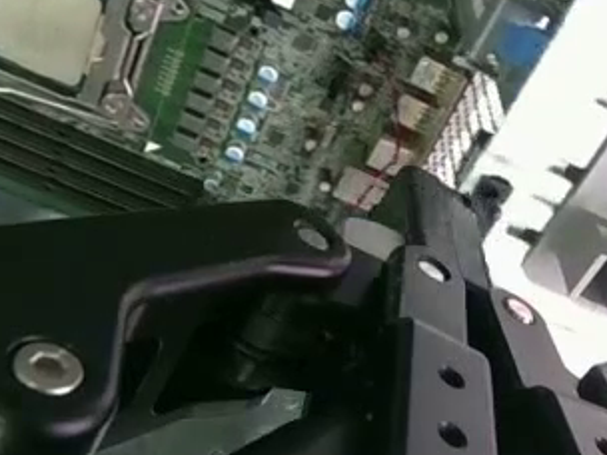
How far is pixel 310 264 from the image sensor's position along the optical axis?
0.111m

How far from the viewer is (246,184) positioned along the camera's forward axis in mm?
378

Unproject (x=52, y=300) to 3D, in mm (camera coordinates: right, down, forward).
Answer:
(-26, 8, 84)

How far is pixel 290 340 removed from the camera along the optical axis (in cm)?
11.3

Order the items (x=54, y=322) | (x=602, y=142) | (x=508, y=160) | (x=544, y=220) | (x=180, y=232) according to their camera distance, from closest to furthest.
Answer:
(x=54, y=322)
(x=180, y=232)
(x=508, y=160)
(x=602, y=142)
(x=544, y=220)

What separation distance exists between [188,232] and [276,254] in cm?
1.2

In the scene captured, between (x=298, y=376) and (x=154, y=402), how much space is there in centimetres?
2.2

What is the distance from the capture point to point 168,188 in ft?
1.249

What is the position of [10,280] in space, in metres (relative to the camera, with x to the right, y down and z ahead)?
(-0.030, 0.006, 0.084)

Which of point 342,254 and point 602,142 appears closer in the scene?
point 342,254

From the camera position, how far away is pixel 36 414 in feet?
0.231

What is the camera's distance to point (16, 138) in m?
0.376

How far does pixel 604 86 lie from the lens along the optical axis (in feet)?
1.159

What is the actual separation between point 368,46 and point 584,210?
135 mm

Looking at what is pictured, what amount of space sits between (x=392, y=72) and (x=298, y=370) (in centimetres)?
24.4

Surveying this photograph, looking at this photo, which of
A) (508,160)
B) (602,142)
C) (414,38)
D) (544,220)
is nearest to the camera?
(508,160)

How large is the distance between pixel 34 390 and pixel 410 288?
5.7 centimetres

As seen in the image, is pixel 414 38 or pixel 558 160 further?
pixel 558 160

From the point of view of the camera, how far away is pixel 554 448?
0.304 ft

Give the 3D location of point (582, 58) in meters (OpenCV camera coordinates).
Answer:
(0.064, -0.039, 0.179)

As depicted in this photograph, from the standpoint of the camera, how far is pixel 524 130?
18.9 cm

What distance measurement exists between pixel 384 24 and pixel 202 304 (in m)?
0.254

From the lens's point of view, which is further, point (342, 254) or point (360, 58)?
point (360, 58)
